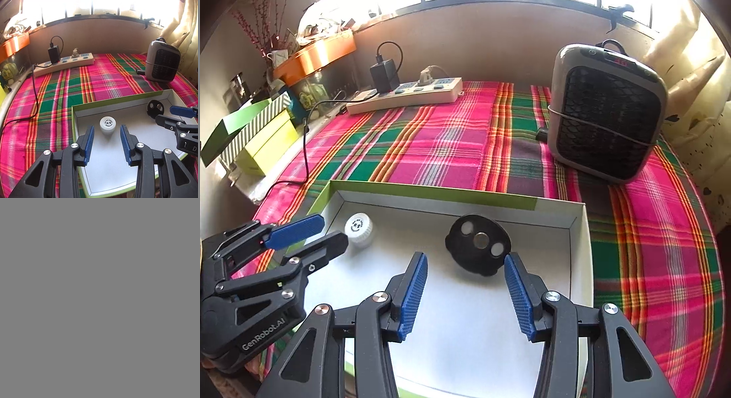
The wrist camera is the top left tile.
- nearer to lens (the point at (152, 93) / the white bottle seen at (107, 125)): The white bottle seen at (107, 125).
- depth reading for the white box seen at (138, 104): 19.2 centimetres.
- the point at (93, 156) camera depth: 12.7 centimetres.
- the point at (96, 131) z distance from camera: 15.9 centimetres.
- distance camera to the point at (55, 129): 16.5 centimetres.
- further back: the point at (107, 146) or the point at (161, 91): The point at (161, 91).
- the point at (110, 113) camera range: 18.3 centimetres.
